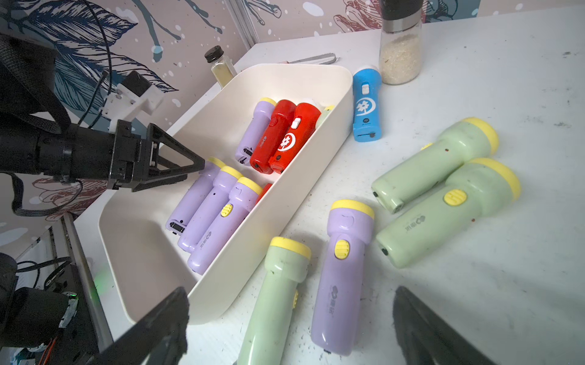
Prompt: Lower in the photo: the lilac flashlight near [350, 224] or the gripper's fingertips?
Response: the gripper's fingertips

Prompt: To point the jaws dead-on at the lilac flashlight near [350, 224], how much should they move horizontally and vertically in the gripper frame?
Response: right: 0.055 metres and down: 0.034 metres

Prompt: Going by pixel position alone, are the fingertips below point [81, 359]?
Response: no

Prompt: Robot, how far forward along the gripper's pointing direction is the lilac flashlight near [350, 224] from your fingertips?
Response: 0.094 metres

